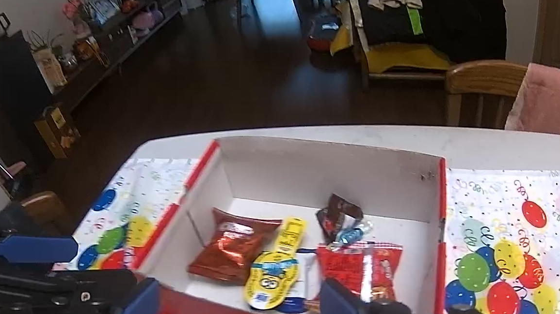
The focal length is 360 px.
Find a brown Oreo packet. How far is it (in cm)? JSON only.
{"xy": [232, 251], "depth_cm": 40.6}
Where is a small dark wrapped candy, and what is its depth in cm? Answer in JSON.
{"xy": [339, 213], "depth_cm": 41.5}
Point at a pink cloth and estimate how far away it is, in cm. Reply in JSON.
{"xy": [540, 99], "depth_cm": 57.0}
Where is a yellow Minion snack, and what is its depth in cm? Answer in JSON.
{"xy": [276, 273], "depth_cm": 38.9}
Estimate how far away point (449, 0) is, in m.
1.366
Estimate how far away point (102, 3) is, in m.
3.034
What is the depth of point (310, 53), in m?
2.509
